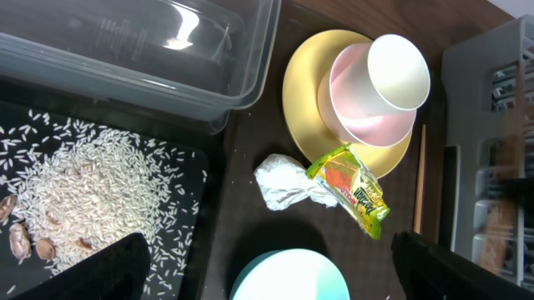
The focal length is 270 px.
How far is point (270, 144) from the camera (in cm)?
29.7
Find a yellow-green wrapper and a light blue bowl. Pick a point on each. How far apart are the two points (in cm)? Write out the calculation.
Yellow-green wrapper: at (340, 172), depth ≈ 27.9 cm
Light blue bowl: at (292, 274), depth ≈ 27.4 cm
Gap across the image ≈ 11.5 cm
Depth gap = 27.9 − 27.4 = 0.5 cm
Total distance = √(gap across the image² + depth gap²) = √(11.5² + 0.5²) = 11.5 cm
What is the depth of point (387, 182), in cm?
34.8
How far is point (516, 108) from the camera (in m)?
0.31
